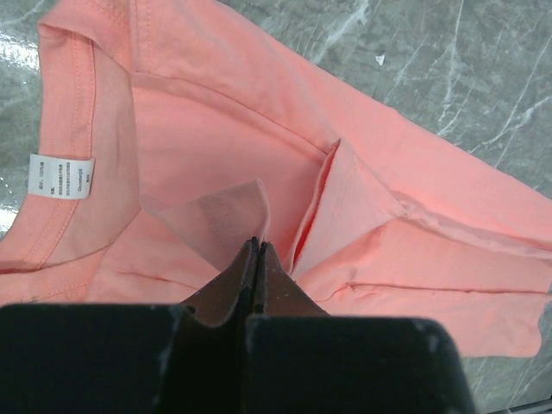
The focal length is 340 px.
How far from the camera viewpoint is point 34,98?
0.637ft

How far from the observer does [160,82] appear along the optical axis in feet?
0.715

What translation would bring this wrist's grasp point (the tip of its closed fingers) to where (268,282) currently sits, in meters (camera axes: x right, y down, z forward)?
(0.004, 0.003, -0.054)

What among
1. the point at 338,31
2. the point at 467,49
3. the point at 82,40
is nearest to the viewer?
the point at 82,40

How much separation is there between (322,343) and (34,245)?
0.781 ft

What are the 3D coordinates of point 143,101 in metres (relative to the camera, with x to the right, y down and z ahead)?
(-0.085, -0.070, 0.218)

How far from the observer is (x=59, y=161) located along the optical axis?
0.666ft

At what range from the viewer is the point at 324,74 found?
0.268 meters

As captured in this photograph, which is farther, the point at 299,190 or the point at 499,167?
the point at 499,167

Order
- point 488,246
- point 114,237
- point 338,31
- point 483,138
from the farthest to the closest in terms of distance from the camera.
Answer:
1. point 488,246
2. point 483,138
3. point 338,31
4. point 114,237

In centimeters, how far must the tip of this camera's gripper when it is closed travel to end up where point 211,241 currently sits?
6.0

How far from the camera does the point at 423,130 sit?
1.074 ft

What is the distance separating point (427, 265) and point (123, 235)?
1.038 ft

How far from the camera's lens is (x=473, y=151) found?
368 millimetres

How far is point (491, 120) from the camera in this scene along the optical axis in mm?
369

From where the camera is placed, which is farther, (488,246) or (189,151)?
(488,246)

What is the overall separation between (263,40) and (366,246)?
0.651 feet

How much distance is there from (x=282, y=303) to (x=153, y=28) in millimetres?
196

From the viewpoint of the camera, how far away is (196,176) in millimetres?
241

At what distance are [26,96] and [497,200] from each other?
46.2 centimetres

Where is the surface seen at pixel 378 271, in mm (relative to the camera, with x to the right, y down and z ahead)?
(106, 64, 347)

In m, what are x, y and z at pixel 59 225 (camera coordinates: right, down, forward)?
(-0.138, 0.011, 0.215)

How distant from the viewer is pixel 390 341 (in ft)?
0.104

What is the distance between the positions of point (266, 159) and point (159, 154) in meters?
0.077

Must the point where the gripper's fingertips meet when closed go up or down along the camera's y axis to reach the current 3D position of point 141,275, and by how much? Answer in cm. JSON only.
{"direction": "down", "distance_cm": 3.0}

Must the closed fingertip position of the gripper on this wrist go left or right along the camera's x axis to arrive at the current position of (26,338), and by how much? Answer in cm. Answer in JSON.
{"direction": "left", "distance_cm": 1.8}
